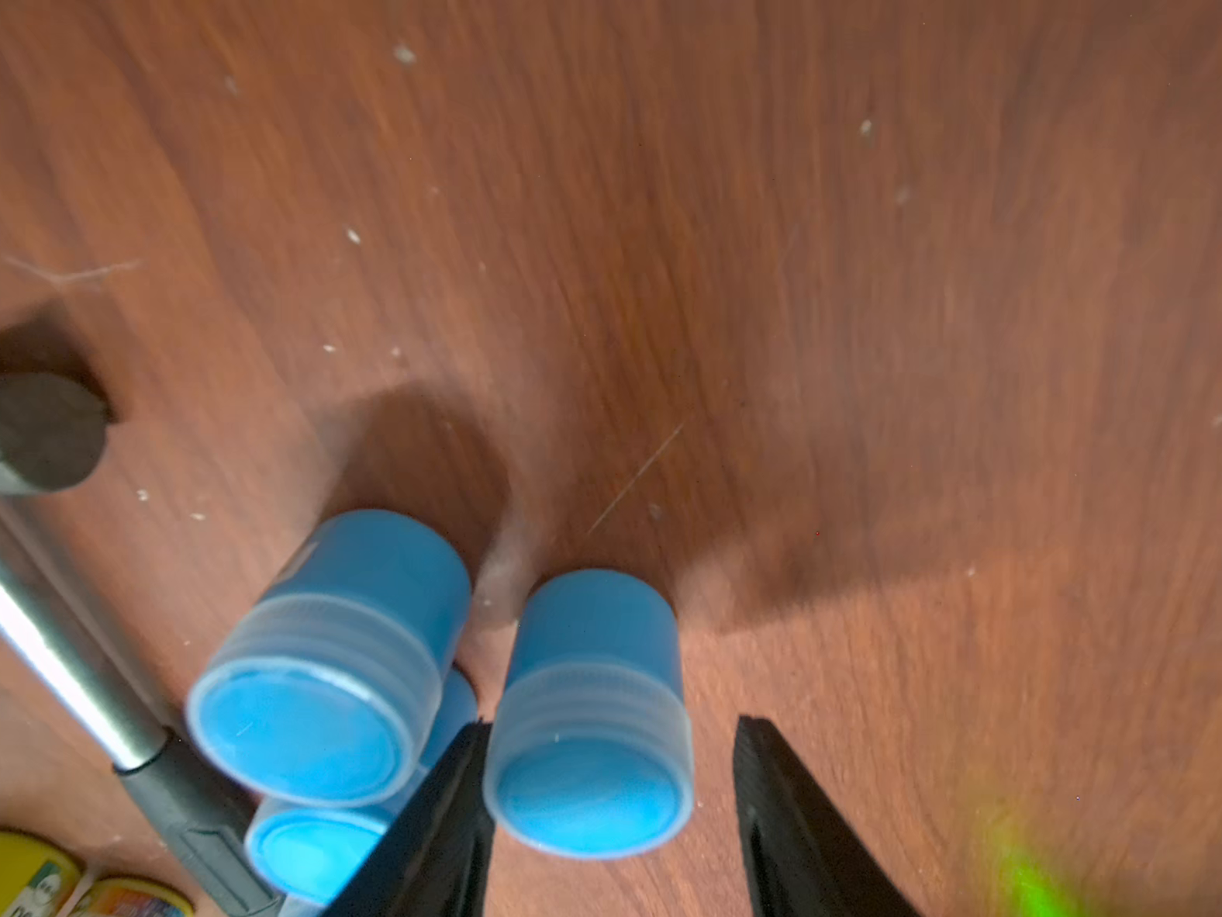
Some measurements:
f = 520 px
50 mm wide hole, the blue can at (312, 706) pass or not
yes
Quick one: depth of the blue can at (312, 706)?
74 mm, roughly.
